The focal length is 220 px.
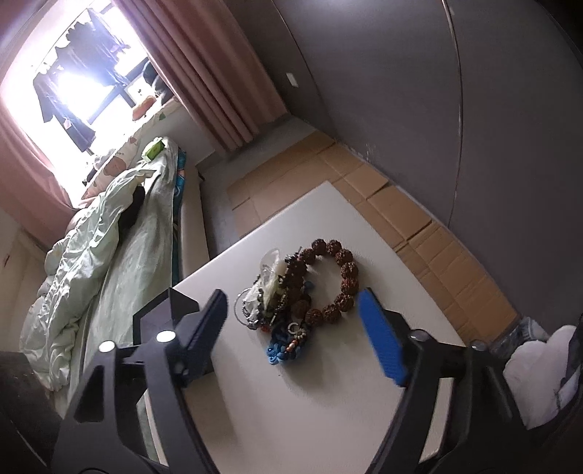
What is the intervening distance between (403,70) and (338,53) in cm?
28.6

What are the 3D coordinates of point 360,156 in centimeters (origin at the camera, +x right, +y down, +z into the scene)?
(33.1, -37.8, 101.4)

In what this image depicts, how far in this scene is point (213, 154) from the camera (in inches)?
63.37

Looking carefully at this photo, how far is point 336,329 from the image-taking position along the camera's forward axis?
21.3cm

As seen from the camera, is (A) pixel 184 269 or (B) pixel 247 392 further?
(A) pixel 184 269

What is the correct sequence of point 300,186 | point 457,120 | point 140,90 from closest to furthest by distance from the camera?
1. point 457,120
2. point 300,186
3. point 140,90

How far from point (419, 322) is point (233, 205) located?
118.0 centimetres

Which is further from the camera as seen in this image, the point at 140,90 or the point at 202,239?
the point at 140,90

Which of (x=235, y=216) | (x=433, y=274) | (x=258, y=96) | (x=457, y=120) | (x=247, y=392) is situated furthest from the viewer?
(x=258, y=96)

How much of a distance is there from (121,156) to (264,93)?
1.200m

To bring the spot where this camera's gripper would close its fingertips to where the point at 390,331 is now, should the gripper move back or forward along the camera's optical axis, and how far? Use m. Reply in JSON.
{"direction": "back", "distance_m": 0.051}

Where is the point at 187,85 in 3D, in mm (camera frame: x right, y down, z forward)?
(-678, -957, 1093)

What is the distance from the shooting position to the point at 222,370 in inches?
9.31

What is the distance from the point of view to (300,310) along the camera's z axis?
225 mm

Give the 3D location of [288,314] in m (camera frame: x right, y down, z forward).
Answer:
(-0.004, 0.090, 0.241)

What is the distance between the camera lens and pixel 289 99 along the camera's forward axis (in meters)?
1.358

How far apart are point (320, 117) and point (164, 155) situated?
35.43 inches

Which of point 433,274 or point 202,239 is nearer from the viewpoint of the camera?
point 433,274

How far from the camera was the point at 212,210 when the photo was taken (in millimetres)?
1311

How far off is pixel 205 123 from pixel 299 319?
1.518 metres

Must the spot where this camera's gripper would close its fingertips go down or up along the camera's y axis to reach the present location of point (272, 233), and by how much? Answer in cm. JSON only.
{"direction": "up", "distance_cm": 3.7}

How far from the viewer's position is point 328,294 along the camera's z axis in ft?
0.787

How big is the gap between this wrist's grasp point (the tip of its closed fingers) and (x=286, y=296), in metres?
0.108

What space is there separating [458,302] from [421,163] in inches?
17.30

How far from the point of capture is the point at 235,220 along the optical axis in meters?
1.156

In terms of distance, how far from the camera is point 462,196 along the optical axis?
1.583 feet

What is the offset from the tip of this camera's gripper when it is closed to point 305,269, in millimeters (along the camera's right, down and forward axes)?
(14, 5, 129)
